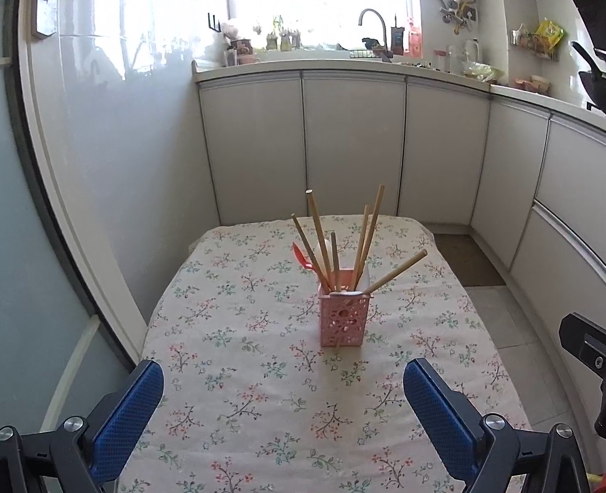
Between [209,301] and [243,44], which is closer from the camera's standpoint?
[209,301]

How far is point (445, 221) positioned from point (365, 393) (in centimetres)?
114.8

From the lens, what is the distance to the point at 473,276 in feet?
3.549

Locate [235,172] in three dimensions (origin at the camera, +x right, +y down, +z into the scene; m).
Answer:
(-0.282, -0.318, 1.180)

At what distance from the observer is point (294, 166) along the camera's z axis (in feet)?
3.820

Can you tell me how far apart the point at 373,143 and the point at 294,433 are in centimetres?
106.7

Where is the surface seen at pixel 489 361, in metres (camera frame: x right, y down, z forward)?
(0.322, 0.183, 0.388)

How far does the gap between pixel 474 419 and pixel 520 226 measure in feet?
3.731

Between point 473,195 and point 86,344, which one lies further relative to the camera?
point 473,195

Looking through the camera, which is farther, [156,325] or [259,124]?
[259,124]

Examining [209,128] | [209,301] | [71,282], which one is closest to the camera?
[71,282]

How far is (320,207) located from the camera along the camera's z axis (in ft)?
4.140

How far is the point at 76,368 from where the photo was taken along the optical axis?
10.11 inches

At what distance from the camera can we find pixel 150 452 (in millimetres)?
273

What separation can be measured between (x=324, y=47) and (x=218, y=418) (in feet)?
5.680

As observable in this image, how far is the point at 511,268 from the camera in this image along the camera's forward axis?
3.089ft

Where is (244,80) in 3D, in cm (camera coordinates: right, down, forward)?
(-21.1, -64.3, 96.9)

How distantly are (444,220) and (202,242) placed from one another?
1.108 metres

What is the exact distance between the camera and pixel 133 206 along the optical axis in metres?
0.614

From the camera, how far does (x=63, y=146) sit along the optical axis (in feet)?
0.823

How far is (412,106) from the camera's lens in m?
1.010

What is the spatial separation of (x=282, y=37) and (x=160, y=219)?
129.1 cm

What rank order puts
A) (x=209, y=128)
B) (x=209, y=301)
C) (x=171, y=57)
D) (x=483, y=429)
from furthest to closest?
1. (x=209, y=128)
2. (x=171, y=57)
3. (x=209, y=301)
4. (x=483, y=429)
